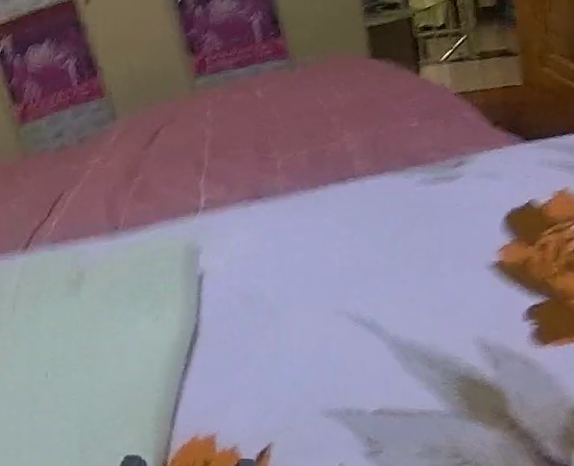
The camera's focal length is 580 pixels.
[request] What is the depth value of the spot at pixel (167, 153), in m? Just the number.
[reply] 1.294
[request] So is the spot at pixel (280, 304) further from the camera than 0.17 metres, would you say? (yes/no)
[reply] Yes.
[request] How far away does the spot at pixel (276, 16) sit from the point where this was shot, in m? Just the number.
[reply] 2.255
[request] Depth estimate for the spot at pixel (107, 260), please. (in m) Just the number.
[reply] 0.285
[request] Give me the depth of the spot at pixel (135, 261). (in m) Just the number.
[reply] 0.278
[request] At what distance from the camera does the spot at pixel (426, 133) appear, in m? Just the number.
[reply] 1.148
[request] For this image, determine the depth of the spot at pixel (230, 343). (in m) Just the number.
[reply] 0.221
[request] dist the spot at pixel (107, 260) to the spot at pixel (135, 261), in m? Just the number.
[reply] 0.018
